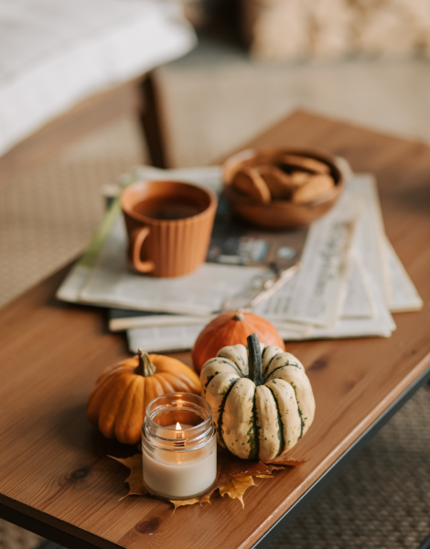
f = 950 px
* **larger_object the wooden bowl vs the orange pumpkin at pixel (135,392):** The wooden bowl
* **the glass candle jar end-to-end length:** 3.3 inches
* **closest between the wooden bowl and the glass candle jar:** The glass candle jar
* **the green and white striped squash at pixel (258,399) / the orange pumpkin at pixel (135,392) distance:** 4.4 inches
